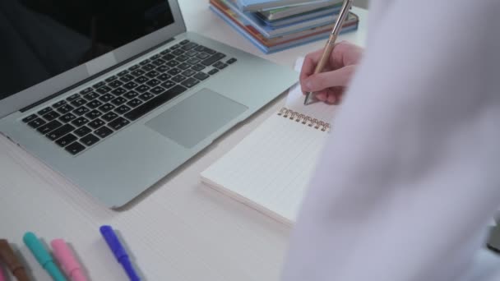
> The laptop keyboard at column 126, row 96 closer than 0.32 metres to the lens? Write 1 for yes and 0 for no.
0
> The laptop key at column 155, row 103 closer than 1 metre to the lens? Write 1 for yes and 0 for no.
1
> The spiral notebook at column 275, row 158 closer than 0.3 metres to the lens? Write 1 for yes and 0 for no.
0
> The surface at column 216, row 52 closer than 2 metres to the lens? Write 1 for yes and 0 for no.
1
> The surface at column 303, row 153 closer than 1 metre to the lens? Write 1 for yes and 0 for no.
1
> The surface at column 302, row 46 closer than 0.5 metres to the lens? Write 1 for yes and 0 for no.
0
